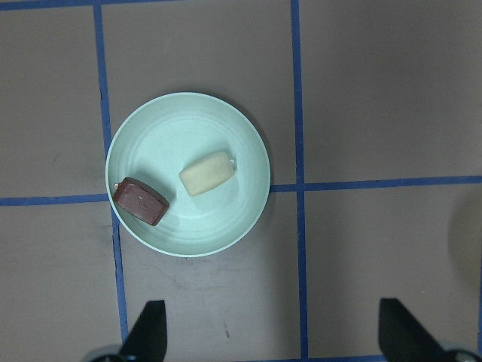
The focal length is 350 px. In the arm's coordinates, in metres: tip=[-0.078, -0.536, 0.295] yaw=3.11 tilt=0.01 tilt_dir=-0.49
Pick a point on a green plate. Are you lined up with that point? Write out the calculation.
Green plate: pixel (178, 128)
Spot straight below the gripper: (255, 206)
Gap right in the picture ≈ -0.097 m
Gap up in the picture ≈ 0.097 m
Picture right, in the arm's axes = (cos(yaw), sin(yaw)) = (cos(3.11), sin(3.11)) = (-1.000, 0.032)
Picture up, in the arm's axes = (-sin(yaw), cos(yaw)) = (-0.032, -1.000)
Move = gap right * picture right + gap up * picture up = -0.097 * (-1.000, 0.032) + 0.097 * (-0.032, -1.000) = (0.094, -0.100) m
Goal = tip + move = (-0.078, -0.536) + (0.094, -0.100) = (0.016, -0.636) m
Distance to move = sqrt(0.094^2 + (-0.100)^2) = 0.137 m
Lined up (within 0.02 m)? 0.137 >= 0.02, so no
